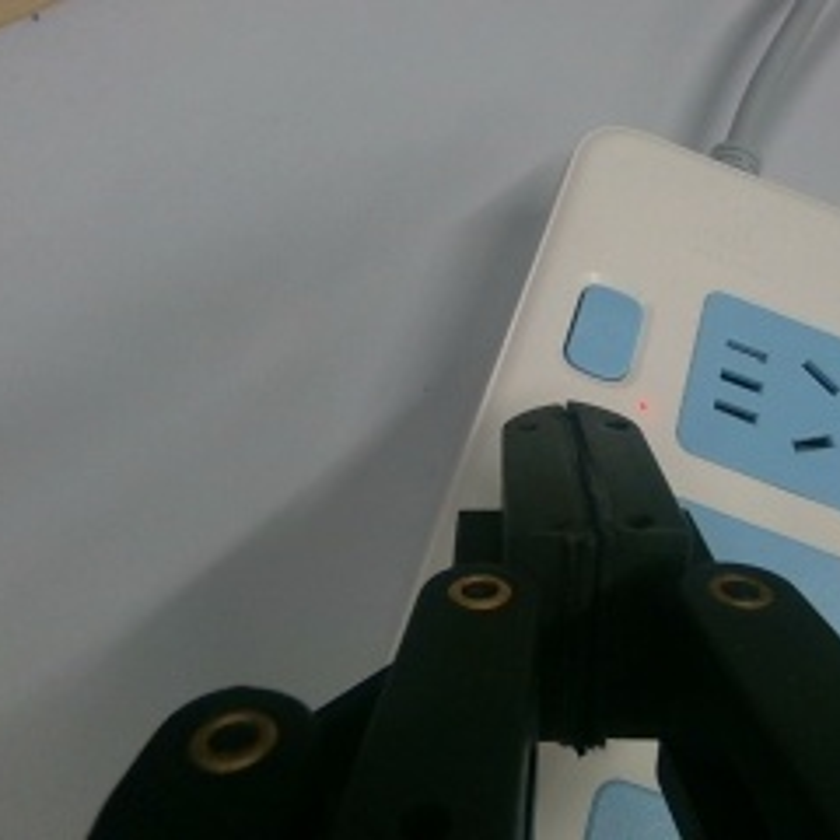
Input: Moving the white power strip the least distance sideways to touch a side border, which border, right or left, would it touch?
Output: right
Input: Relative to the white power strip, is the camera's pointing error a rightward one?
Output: no
